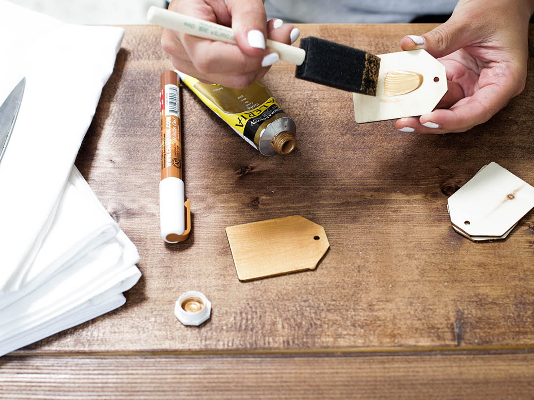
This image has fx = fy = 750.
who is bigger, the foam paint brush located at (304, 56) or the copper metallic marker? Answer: the foam paint brush
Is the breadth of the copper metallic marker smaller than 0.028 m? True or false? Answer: true
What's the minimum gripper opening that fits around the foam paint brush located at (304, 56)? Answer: 0.028 m
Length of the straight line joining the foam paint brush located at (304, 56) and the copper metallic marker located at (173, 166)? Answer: 0.128 m
